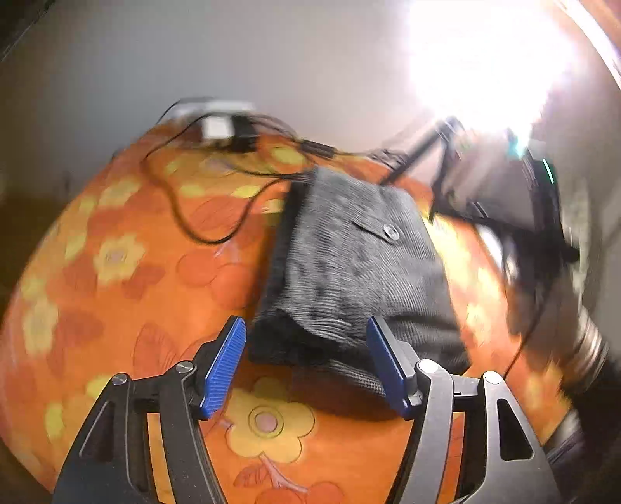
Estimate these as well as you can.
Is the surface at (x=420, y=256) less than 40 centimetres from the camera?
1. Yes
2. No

1. Yes

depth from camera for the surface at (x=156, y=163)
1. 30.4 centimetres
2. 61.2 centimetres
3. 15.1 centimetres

1. 30.4 centimetres

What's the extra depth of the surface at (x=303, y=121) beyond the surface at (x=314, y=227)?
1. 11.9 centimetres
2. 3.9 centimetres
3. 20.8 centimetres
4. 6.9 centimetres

3. 20.8 centimetres

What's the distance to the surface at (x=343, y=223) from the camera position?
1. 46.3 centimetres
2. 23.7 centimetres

2. 23.7 centimetres

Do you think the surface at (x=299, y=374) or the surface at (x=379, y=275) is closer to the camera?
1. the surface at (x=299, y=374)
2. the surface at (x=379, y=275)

1. the surface at (x=299, y=374)

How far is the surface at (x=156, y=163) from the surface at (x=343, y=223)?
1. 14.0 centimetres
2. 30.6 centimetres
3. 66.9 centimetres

2. 30.6 centimetres

